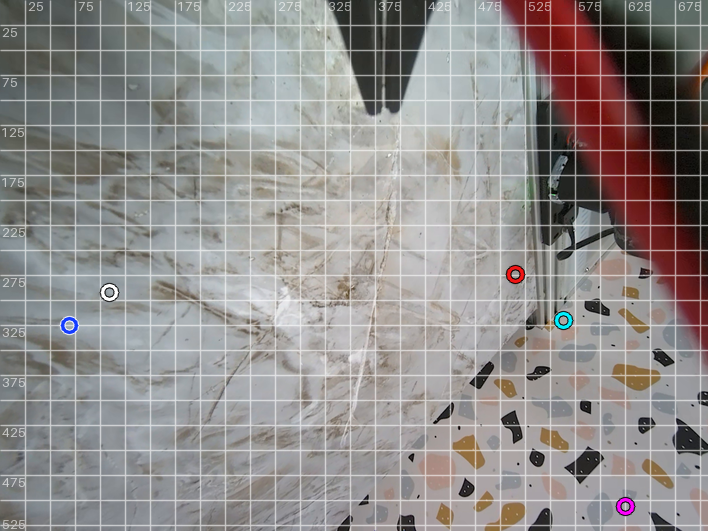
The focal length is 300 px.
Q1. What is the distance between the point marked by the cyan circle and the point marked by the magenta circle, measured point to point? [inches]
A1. 10.8

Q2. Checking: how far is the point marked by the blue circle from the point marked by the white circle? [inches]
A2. 1.0

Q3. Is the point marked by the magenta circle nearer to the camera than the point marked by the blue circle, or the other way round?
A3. point marked by the blue circle

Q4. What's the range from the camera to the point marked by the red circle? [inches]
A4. 16.2

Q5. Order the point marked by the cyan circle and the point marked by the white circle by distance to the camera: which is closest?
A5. point marked by the white circle

